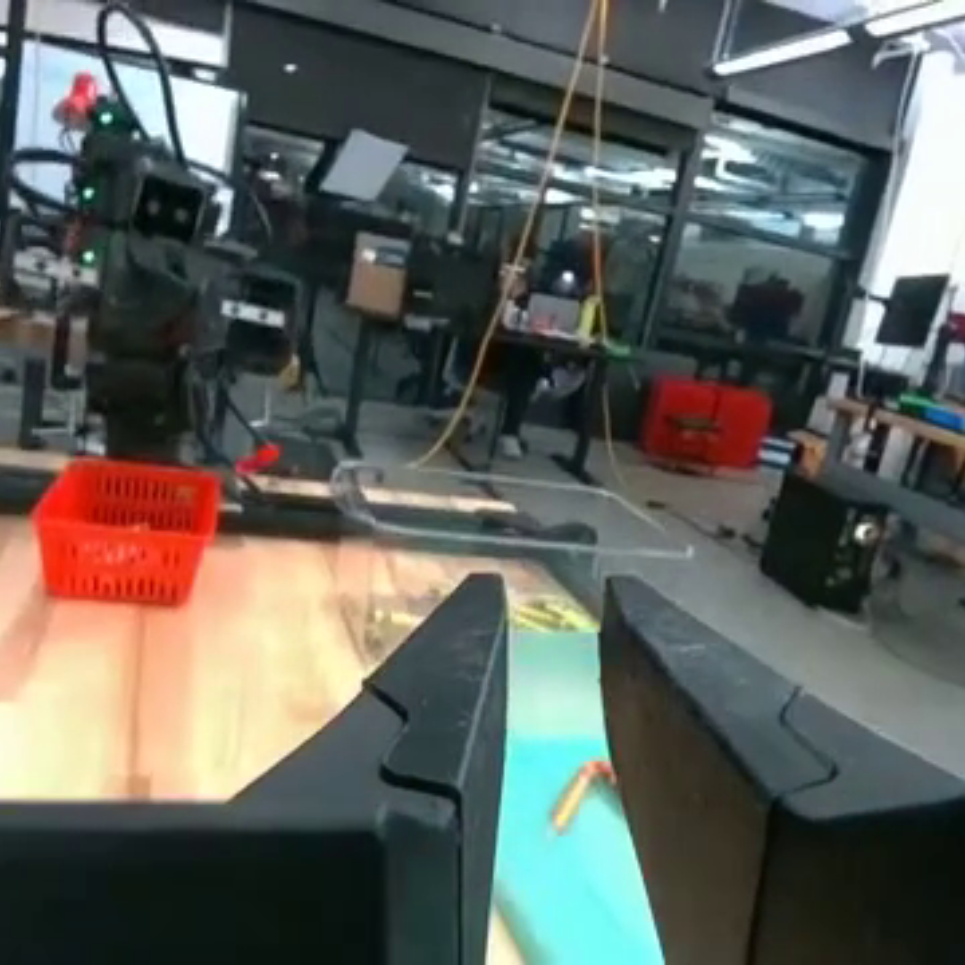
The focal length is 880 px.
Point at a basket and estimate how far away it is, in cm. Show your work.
Position in the image: (138, 558)
Endpoints: (35, 524), (211, 540)
Span in the image = sqrt((211 - 35)**2 + (540 - 524)**2) = 177 px
Actual span ~ 10.8 cm
Distance from the camera = focal length * actual span / span in the image = 880 * 10.8 / 177 = 53.7 cm
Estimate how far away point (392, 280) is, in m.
4.047
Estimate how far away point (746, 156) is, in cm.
521.5
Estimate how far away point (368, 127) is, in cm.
453.0
